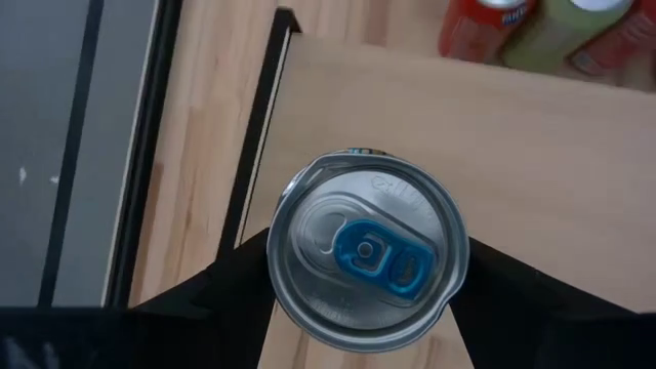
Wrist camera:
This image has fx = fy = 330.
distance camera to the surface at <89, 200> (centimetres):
44.5
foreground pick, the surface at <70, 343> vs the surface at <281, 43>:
surface at <70, 343>
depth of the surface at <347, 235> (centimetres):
8.2
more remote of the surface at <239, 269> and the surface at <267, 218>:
surface at <267, 218>
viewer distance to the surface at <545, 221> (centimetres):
22.1
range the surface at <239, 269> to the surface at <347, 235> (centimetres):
2.7
